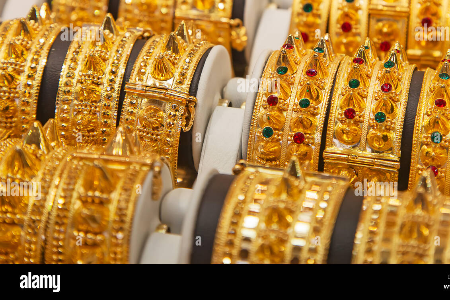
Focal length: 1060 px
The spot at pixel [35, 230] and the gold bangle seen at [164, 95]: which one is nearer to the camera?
The spot at pixel [35, 230], by the look of it.

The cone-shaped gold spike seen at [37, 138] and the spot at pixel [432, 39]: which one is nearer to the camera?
The cone-shaped gold spike seen at [37, 138], by the look of it.

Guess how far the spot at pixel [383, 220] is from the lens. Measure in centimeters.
About 35.6 cm.

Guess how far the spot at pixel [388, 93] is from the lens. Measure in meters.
Close to 0.416 m.

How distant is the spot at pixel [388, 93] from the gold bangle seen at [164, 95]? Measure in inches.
approx 3.5 in

